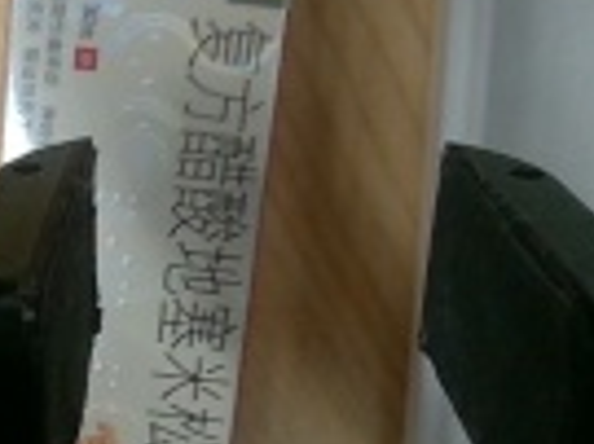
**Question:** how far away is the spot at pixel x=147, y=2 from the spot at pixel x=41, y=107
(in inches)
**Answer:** 0.9in

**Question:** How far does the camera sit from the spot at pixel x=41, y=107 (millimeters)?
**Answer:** Looks like 135mm.

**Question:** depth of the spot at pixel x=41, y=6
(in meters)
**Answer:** Roughly 0.132m from the viewpoint.

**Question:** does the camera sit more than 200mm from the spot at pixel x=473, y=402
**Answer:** no

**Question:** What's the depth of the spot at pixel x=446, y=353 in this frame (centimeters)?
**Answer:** Looks like 10.2cm.

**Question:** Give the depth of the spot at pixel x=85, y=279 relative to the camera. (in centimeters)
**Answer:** It's roughly 10.1cm from the lens.

